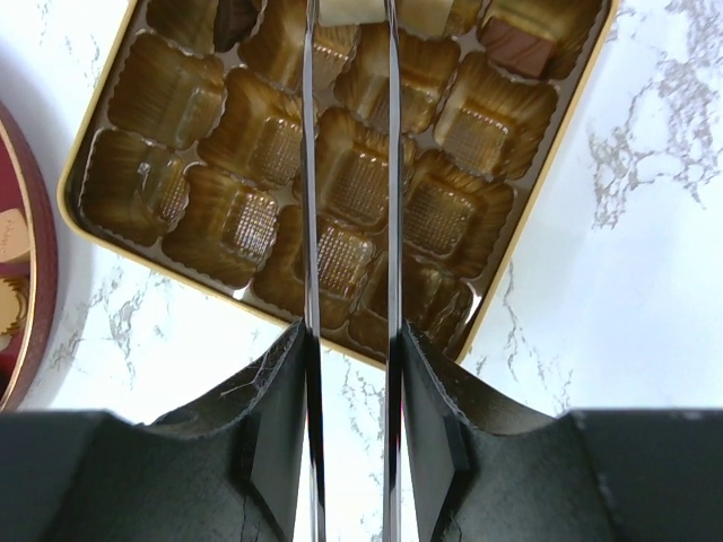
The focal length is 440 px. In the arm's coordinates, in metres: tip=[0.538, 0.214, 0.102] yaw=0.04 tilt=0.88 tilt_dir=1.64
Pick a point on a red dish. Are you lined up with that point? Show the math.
Red dish: at (24, 192)
Spot straight below the gripper: (357, 323)
Offset right in the image ≈ -0.162 m
Offset up in the image ≈ 0.063 m
Image right, in the arm's axes = (cos(yaw), sin(yaw)) = (cos(0.04), sin(0.04)) = (0.999, 0.040)
Image up, in the arm's axes = (-sin(yaw), cos(yaw)) = (-0.040, 0.999)
Move = offset right · image right + offset up · image up = -0.162 · (0.999, 0.040) + 0.063 · (-0.040, 0.999) = (-0.164, 0.056) m
Target = tip + move = (0.538, 0.214) + (-0.164, 0.056) = (0.374, 0.270) m
Length of the move = √((-0.164)² + 0.056²) = 0.173 m
Lined up (within 0.02 m)? 0.173 ≥ 0.02, so no
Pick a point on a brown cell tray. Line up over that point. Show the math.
Brown cell tray: at (162, 115)
Spot straight below the gripper: (357, 323)
Offset right in the image ≈ -0.095 m
Offset up in the image ≈ 0.099 m
Image right, in the arm's axes = (cos(yaw), sin(yaw)) = (cos(0.04), sin(0.04)) = (0.999, 0.040)
Image up, in the arm's axes = (-sin(yaw), cos(yaw)) = (-0.040, 0.999)
Move = offset right · image right + offset up · image up = -0.095 · (0.999, 0.040) + 0.099 · (-0.040, 0.999) = (-0.099, 0.095) m
Target = tip + move = (0.538, 0.214) + (-0.099, 0.095) = (0.439, 0.309) m
Length of the move = √((-0.099)² + 0.095²) = 0.137 m
Lined up to begin with (within 0.02 m)? 0.137 ≥ 0.02, so no
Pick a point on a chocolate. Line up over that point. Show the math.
Chocolate: at (513, 47)
Spot straight below the gripper: (357, 323)
Offset right in the image ≈ 0.072 m
Offset up in the image ≈ 0.124 m
Image right, in the arm's axes = (cos(yaw), sin(yaw)) = (cos(0.04), sin(0.04)) = (0.999, 0.040)
Image up, in the arm's axes = (-sin(yaw), cos(yaw)) = (-0.040, 0.999)
Move = offset right · image right + offset up · image up = 0.072 · (0.999, 0.040) + 0.124 · (-0.040, 0.999) = (0.067, 0.127) m
Target = tip + move = (0.538, 0.214) + (0.067, 0.127) = (0.605, 0.341) m
Length of the move = √(0.067² + 0.127²) = 0.144 m
Lined up to begin with (within 0.02 m)? 0.144 ≥ 0.02, so no
